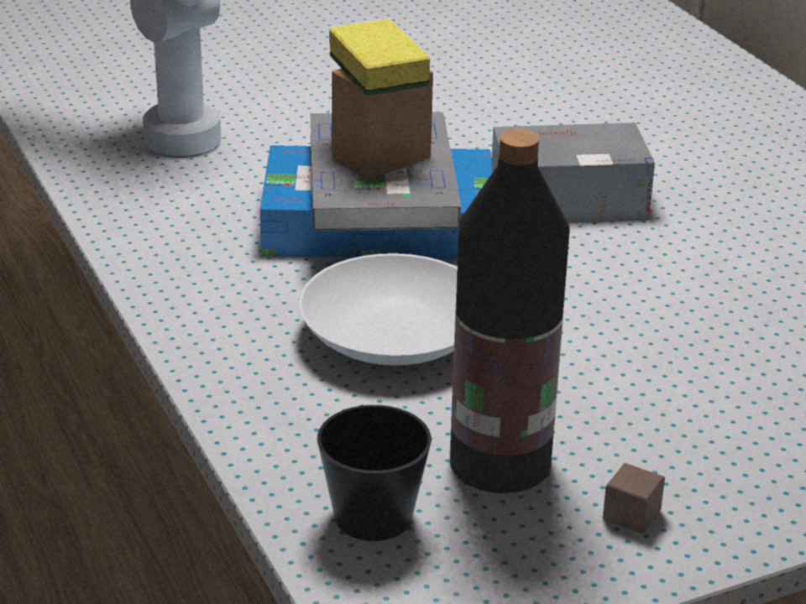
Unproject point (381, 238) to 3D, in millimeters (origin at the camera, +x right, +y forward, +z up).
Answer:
(-22, 1753, 65)

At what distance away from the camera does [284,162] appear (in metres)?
1.82

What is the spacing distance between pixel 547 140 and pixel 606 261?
16.2cm

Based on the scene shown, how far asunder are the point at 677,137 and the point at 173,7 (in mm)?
606

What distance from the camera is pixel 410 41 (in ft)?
5.62

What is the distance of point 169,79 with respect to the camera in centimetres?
191.4

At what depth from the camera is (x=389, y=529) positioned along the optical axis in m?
1.38

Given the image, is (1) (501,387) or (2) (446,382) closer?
(1) (501,387)

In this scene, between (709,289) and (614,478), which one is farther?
(709,289)

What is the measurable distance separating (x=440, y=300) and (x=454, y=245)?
10.2cm

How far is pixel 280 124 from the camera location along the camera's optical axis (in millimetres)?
2024

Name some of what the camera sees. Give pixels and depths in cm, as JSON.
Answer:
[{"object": "cube", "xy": [633, 497], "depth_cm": 138.5}]

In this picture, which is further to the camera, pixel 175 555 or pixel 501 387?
pixel 175 555

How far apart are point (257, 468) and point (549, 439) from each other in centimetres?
25.0

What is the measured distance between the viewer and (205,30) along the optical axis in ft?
7.40

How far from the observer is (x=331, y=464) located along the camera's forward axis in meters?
1.35

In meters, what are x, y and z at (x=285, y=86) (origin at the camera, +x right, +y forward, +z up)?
(-0.145, 2.113, 0.265)

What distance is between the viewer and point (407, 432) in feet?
4.61
